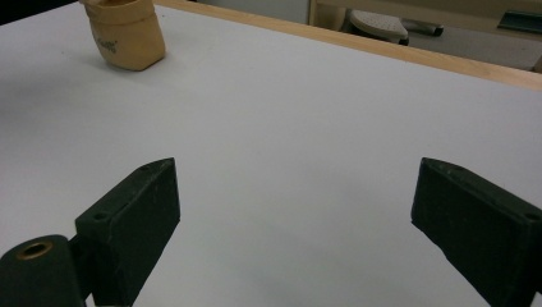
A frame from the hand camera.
From the camera's point of view, which is nearer: the spot at pixel (289,28) or the cup at pixel (127,33)? -> the cup at pixel (127,33)
Ranking the spot at pixel (298,241) and the spot at pixel (332,69) by distance from the camera, which comes out farther? -> the spot at pixel (332,69)
Distance to the spot at pixel (395,21) exceeds distance to the spot at pixel (216,236) by how much? Use millimeters. -> 1498 mm
What distance is the spot at pixel (524,170) from the camera at? Use millimeters. -> 227 mm
Tell me the distance from the viewpoint to the spot at pixel (246,155). Use millimeters. -> 244 mm
